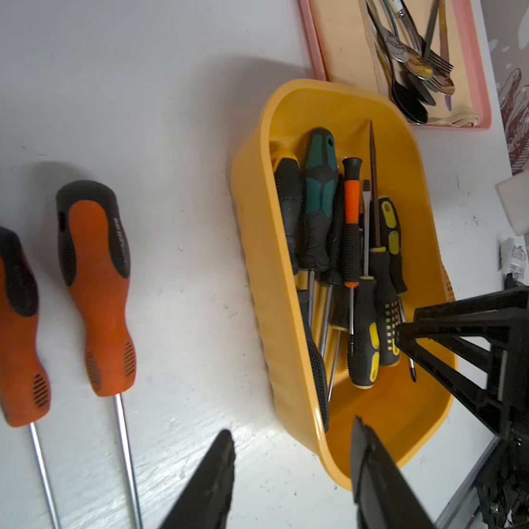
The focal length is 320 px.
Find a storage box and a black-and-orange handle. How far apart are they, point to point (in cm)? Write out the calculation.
Storage box: at (401, 406), depth ≈ 25.9 cm
Black-and-orange handle: at (93, 249), depth ≈ 14.9 cm
Offset in the image plane ≈ 21.6 cm
Depth offset = 25.9 − 14.9 = 11.0 cm
Total distance = √(offset in the image plane² + depth offset²) = √(21.6² + 11.0²) = 24.2 cm
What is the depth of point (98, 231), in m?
0.151
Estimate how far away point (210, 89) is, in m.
0.226
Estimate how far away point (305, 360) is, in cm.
17.2
